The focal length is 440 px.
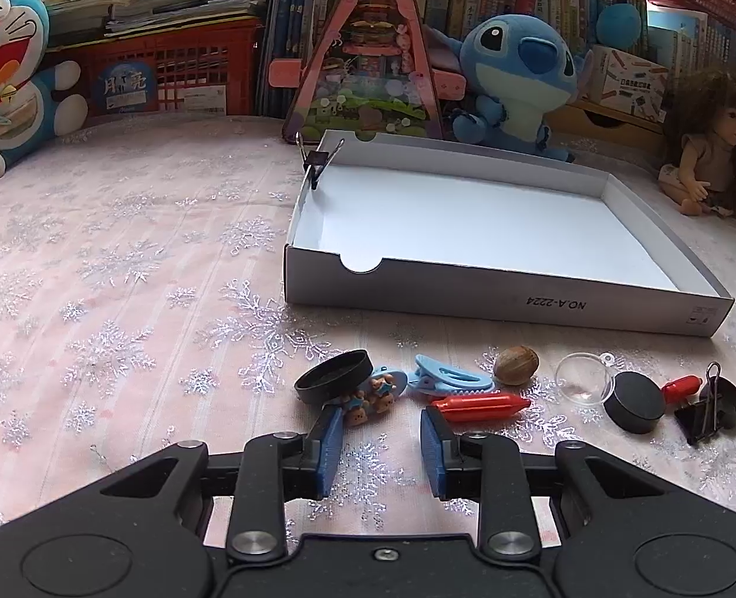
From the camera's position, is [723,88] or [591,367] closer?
[591,367]

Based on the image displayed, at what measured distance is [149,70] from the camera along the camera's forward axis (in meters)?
0.478

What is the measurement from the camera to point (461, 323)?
0.231 m

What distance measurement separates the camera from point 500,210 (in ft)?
1.171

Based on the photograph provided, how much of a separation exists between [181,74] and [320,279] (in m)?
0.453

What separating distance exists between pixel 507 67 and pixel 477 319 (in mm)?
341

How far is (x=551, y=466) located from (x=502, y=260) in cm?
21.3

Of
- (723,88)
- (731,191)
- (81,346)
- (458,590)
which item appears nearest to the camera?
(458,590)

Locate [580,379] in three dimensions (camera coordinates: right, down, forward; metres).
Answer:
(0.108, 0.041, 0.203)

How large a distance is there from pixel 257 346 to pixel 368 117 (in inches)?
13.65

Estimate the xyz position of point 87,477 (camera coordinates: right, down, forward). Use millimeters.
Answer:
(-109, 68, 133)

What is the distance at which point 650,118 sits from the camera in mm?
542

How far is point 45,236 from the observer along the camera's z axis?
26.6 centimetres

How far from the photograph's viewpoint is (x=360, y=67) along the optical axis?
1.431ft

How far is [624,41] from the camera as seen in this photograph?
1.602ft

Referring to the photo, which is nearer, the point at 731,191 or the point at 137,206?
the point at 137,206

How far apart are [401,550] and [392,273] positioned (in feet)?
0.543

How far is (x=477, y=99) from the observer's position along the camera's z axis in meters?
0.470

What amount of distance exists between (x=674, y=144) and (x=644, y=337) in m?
0.473

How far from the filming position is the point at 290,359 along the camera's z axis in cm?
20.0

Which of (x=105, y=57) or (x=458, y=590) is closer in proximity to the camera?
(x=458, y=590)

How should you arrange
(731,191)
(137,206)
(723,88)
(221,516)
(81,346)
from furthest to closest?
1. (731,191)
2. (723,88)
3. (137,206)
4. (81,346)
5. (221,516)

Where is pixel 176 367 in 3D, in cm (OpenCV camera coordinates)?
(-8.8, 3.1, 18.6)
